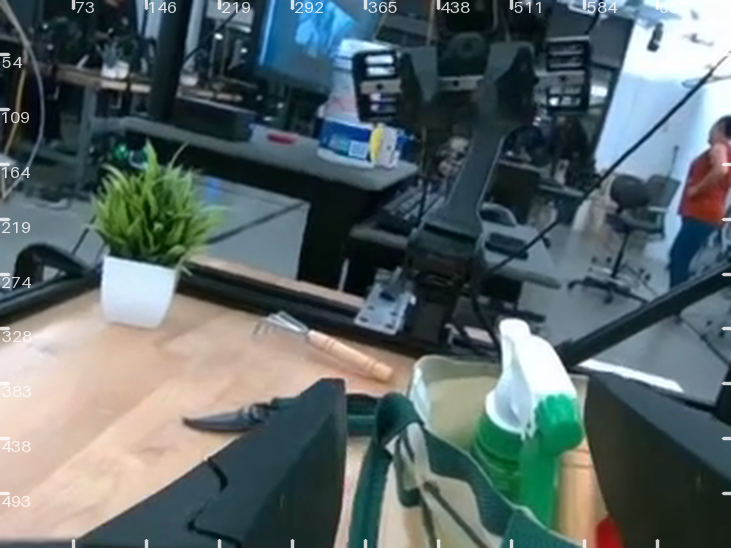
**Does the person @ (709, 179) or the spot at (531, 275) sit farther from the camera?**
the person @ (709, 179)

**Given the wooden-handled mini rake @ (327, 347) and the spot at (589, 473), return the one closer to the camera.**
the spot at (589, 473)

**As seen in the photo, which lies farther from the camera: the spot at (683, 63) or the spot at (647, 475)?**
the spot at (683, 63)

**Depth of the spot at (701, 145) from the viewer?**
4.682 m

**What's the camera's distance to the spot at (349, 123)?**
1.160 m

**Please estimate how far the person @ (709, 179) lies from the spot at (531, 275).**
4.254 m

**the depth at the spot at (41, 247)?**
0.699 m

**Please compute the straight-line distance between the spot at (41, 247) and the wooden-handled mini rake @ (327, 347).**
0.320 m

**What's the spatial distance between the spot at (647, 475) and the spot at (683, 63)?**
5.296 m

